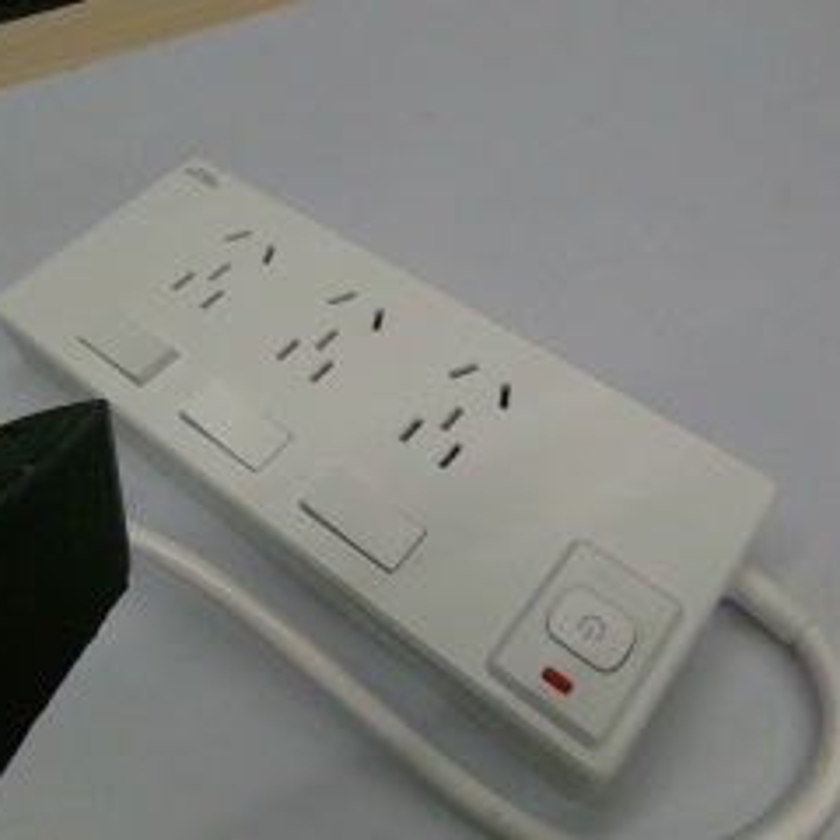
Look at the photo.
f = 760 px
Of the white power strip and the white rocker switch, which object has the smaller physical size?
Answer: the white rocker switch
From the white power strip, is the main power button down or up in the frame?
Answer: down
Tell me: right or left, which way does the main power button have to move to be centred across the width of the photo?
Answer: left
Is the main power button wider than 24 mm across?
Answer: no
If the white rocker switch were picked up and set down at the main power button, which way would it have moved across the image: left or right?
Answer: right
